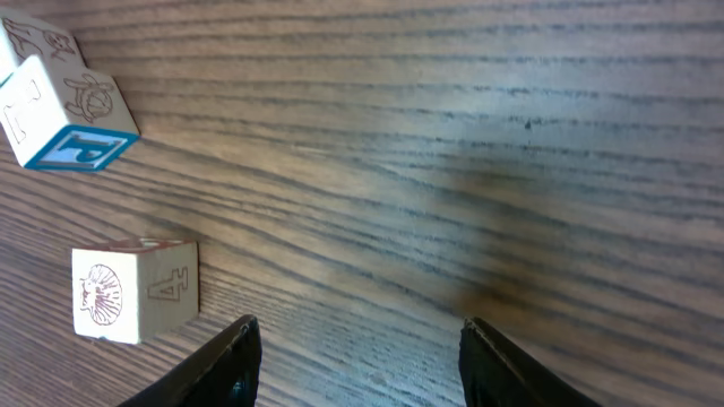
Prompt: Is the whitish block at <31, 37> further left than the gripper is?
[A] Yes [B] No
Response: [A] Yes

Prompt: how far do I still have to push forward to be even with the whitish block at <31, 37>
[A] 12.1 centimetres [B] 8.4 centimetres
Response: [B] 8.4 centimetres

